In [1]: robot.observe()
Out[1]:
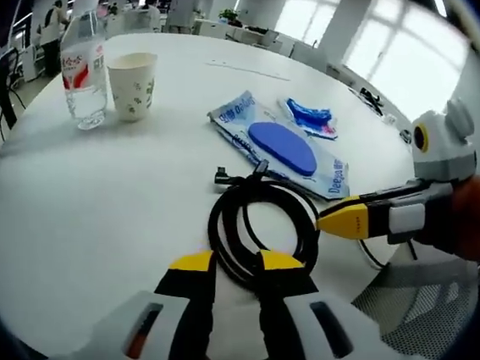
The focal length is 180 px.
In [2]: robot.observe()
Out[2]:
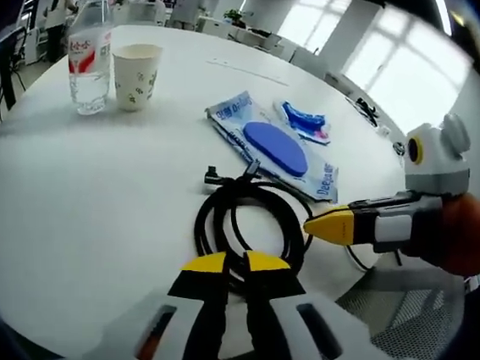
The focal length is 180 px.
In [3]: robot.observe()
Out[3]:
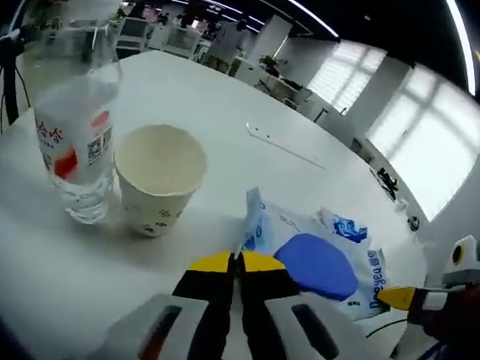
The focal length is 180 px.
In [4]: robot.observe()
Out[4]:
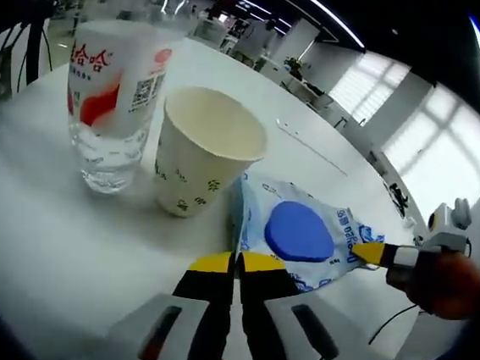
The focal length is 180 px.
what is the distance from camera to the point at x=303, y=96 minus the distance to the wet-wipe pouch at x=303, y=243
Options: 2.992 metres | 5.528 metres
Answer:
2.992 metres
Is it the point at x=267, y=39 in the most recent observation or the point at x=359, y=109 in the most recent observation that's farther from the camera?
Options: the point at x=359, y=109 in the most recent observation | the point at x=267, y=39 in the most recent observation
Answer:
the point at x=359, y=109 in the most recent observation
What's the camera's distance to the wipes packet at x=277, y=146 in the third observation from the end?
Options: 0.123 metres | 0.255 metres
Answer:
0.255 metres
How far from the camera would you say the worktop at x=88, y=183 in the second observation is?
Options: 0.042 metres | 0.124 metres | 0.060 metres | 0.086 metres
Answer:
0.124 metres
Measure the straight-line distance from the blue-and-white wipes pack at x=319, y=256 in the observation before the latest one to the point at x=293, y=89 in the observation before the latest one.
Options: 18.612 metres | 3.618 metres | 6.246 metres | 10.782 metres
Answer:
3.618 metres
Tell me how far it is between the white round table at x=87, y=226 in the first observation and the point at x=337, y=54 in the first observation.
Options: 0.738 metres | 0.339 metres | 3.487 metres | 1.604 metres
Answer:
3.487 metres
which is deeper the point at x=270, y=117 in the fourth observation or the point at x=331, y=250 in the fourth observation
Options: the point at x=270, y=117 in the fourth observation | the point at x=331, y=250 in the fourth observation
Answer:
the point at x=270, y=117 in the fourth observation
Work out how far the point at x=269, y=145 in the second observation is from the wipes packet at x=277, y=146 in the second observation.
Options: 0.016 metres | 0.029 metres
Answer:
0.016 metres
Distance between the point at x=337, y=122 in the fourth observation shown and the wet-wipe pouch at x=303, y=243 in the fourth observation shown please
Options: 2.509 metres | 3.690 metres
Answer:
3.690 metres
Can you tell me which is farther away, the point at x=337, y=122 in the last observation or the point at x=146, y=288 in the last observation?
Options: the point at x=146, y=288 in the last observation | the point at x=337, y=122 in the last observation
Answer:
the point at x=337, y=122 in the last observation
